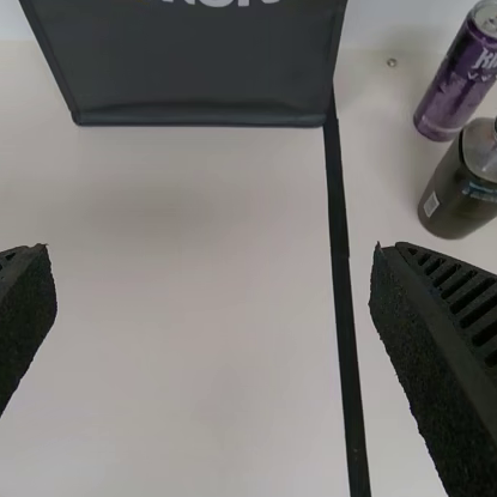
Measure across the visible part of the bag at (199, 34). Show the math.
Actual size ≈ 28.0 cm
Opposite edges: (35, 34), (339, 34)
Size in the image = 339 - 35 = 304 px
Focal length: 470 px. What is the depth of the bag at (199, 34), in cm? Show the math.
Distance = focal length * actual size / size in the image = 470 * 28.0 / 304 = 43.3 cm
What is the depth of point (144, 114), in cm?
52.8
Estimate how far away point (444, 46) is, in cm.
60.3
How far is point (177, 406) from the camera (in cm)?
41.4
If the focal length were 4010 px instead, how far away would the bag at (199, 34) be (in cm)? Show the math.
Distance = focal length * actual size / size in the image = 4010 * 28.0 / 304 = 369.3 cm
